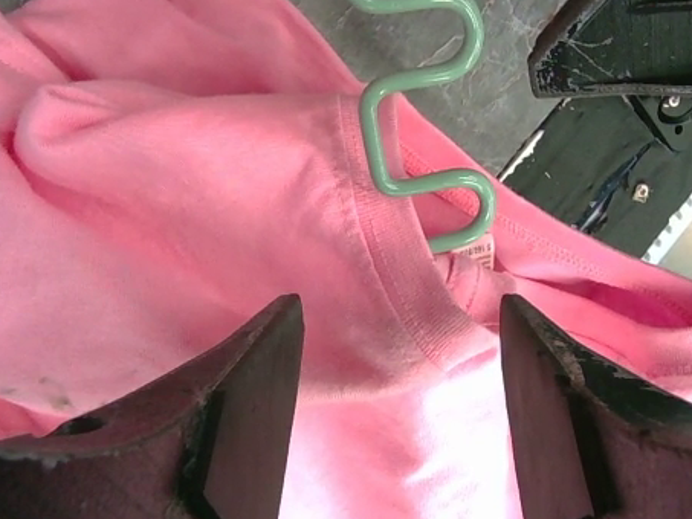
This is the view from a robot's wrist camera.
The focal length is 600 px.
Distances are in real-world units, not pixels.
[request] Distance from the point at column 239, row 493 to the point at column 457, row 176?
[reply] 0.094 metres
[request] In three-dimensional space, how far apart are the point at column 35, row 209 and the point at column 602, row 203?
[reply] 0.282 metres
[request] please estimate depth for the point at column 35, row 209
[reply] 0.161 metres
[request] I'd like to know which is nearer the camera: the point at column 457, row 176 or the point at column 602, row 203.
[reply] the point at column 457, row 176
